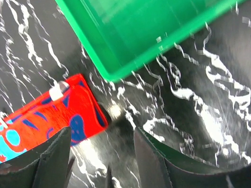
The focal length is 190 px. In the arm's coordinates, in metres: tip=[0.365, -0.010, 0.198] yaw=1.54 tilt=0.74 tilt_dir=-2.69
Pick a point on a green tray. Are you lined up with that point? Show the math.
Green tray: at (149, 25)
Going straight down, the gripper lands at: (145, 95)
Offset right in the image ≈ 0.004 m
Offset up in the image ≈ 0.110 m
Image right, in the arm's axes = (cos(yaw), sin(yaw)) = (cos(1.54), sin(1.54)) = (0.031, 1.000)
Image up, in the arm's axes = (-sin(yaw), cos(yaw)) = (-1.000, 0.031)
Move = offset right × image right + offset up × image up = 0.004 × (0.031, 1.000) + 0.110 × (-1.000, 0.031) = (-0.110, 0.007) m
Goal = tip + move = (0.365, -0.010) + (-0.110, 0.007) = (0.255, -0.003) m
Distance to move = √((-0.110)² + 0.007²) = 0.110 m
Lined up (within 0.02 m)? 0.110 ≥ 0.02, so no
